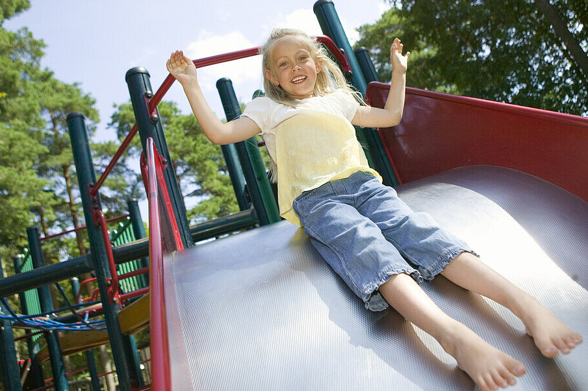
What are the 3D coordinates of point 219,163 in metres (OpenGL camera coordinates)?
(-3.09, 1.31, -21.48)

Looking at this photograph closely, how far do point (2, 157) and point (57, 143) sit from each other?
3.50 meters

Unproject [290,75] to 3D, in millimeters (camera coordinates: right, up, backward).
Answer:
(-13, 462, -1980)

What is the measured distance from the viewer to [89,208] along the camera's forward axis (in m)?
3.45

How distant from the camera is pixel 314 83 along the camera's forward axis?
2.03 metres

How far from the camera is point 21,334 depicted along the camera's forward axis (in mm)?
16992

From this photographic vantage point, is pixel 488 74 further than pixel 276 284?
Yes

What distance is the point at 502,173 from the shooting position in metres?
1.94

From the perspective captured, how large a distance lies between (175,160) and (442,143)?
18.5m

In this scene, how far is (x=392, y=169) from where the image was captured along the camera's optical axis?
2631 millimetres

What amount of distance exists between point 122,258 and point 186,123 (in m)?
17.4

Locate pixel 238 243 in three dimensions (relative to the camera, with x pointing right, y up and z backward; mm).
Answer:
(-203, -177, -1922)

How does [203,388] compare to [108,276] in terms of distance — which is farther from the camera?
[108,276]

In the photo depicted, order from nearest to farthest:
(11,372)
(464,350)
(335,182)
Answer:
(464,350) → (335,182) → (11,372)

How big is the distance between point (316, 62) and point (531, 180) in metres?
0.94

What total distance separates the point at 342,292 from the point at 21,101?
17.2 meters

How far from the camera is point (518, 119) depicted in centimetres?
195

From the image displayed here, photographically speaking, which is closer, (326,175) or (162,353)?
(162,353)

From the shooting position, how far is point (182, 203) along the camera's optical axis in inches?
111

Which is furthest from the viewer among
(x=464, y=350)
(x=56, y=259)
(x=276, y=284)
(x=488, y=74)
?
(x=56, y=259)

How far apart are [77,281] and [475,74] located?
9276 mm

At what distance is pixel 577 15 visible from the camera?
1039 cm

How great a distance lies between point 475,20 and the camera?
38.3ft
